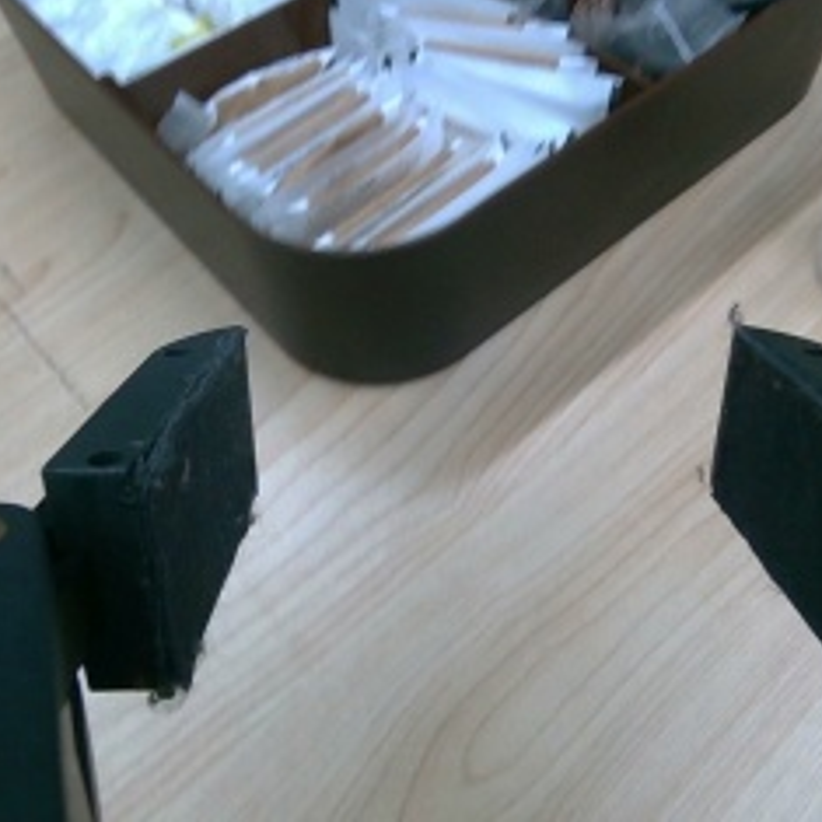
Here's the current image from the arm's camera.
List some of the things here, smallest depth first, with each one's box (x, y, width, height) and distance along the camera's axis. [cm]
1. white packet: [367, 143, 182, 105]; 21.3 cm
2. white packet: [255, 122, 189, 123]; 21.3 cm
3. white packet: [224, 94, 164, 116]; 22.2 cm
4. white packet: [189, 66, 171, 123]; 22.3 cm
5. white packet: [273, 101, 150, 98]; 22.5 cm
6. white packet: [416, 49, 207, 84]; 22.8 cm
7. white packet: [399, 66, 178, 81]; 22.8 cm
8. white packet: [157, 91, 56, 66]; 23.1 cm
9. white packet: [399, 17, 189, 53]; 23.8 cm
10. white packet: [206, 49, 126, 77]; 23.8 cm

